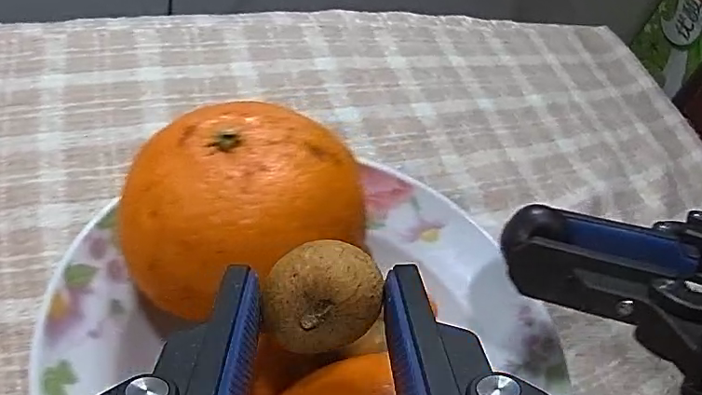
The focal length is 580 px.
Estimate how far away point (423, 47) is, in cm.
36.0
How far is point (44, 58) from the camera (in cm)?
26.0
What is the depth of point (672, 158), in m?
0.37
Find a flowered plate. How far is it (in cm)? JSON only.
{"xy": [98, 333], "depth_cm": 16.0}
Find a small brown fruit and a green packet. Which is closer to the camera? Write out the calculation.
Small brown fruit: pixel (320, 295), depth: about 11.6 cm
Green packet: pixel (697, 9), depth: about 70.0 cm
Comparison: 11.6 < 70.0
Answer: small brown fruit
